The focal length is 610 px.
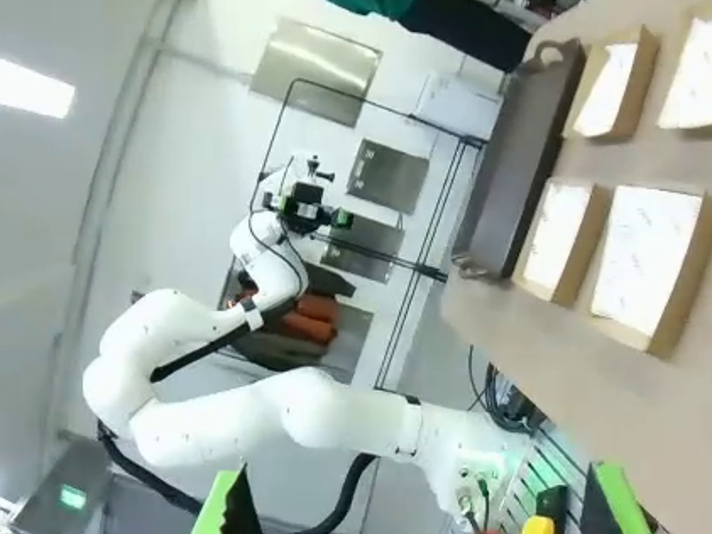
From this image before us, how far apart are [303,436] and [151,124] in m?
3.81

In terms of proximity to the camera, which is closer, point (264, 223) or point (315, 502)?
point (264, 223)

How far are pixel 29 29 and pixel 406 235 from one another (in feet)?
9.51

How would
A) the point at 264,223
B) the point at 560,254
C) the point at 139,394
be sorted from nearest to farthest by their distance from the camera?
the point at 560,254 < the point at 139,394 < the point at 264,223

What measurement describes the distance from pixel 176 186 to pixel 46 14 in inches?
75.46

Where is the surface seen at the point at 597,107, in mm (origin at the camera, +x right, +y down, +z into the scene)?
(296, -203, 704)

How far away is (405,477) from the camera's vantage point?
3.77 metres

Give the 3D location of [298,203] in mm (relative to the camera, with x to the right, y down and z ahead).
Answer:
(-97, -107, 1025)

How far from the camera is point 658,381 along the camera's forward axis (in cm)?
46.9

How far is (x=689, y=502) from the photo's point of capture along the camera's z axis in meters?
0.38

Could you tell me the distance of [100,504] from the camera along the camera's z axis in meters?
4.12

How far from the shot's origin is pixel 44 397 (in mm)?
3998

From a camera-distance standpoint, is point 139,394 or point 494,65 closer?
point 139,394

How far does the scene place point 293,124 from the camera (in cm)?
428.8

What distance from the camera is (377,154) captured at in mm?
4364

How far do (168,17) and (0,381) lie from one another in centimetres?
270.3

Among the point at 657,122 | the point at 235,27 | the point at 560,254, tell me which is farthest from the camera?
the point at 235,27

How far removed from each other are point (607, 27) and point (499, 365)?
0.51 metres

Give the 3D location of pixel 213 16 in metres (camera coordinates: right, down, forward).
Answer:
(-1.053, -1.835, 4.164)

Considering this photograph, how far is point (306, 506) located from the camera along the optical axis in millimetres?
4516

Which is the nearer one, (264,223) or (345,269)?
(264,223)

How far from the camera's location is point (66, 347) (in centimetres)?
426.1

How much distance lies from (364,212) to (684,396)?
401.1cm
